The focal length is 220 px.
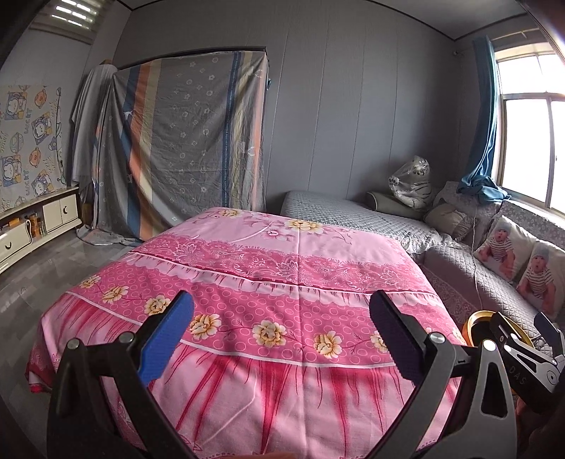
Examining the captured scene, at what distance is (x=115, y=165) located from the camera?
145.9 centimetres

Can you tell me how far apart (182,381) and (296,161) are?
6.630ft

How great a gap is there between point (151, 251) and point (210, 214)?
1.020 ft

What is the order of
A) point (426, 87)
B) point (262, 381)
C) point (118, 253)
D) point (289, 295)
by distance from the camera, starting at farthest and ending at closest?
point (426, 87) > point (118, 253) > point (289, 295) > point (262, 381)

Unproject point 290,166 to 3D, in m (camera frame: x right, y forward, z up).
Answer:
(0.076, 2.026, 0.599)

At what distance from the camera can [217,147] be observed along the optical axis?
4.779ft

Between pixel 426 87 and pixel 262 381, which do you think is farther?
pixel 426 87

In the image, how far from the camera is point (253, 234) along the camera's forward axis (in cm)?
60.2

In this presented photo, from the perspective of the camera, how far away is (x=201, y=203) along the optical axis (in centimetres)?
158.0

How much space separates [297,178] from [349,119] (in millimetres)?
799

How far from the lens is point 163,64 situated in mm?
1196

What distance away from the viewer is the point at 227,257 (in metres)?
0.47

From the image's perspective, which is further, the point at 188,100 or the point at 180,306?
the point at 188,100

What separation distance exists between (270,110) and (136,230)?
1.66 meters

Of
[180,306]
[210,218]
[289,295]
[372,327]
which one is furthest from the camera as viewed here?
[210,218]

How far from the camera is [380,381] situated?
0.20m

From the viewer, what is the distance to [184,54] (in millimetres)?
1197

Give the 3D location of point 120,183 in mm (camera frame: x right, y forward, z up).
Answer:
(-1438, 1509, 412)

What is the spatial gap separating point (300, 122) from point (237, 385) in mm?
2078

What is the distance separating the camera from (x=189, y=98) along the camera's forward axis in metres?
1.32

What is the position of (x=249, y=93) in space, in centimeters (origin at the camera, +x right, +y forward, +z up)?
(-23.7, 133.0, 97.0)

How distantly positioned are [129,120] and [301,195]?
1.70 metres

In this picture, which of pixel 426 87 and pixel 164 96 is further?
pixel 426 87
